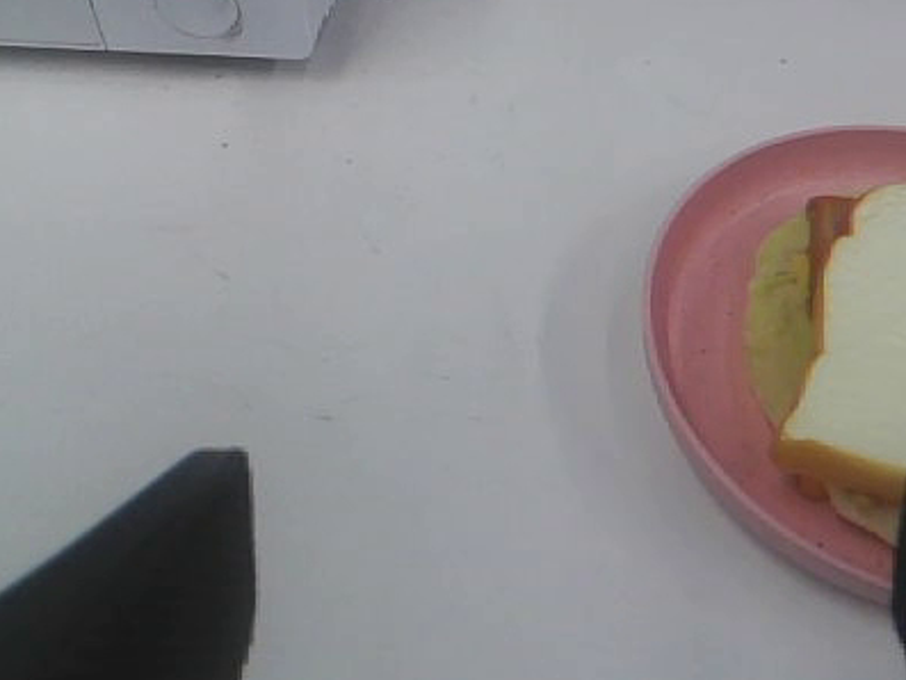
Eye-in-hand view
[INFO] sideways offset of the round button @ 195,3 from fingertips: 15.8 centimetres to the left
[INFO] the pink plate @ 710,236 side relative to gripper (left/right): Right
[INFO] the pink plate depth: 45.7 centimetres
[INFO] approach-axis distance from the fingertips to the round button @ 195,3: 40.3 centimetres
